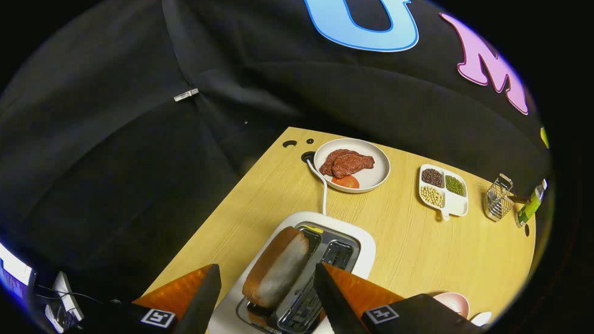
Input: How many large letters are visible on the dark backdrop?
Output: Two letters
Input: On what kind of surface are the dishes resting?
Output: A light wooden tabletop
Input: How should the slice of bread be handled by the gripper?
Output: Grip it gently to avoid crushing it
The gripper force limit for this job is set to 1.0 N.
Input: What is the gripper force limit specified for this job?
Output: The gripper force limit is 1.0 N.
Input: delta depth pixel (x=153, y=77) vs the toaster at (x=293, y=293)? I need it in centimetres. A rough figure will do.
Output: 34cm
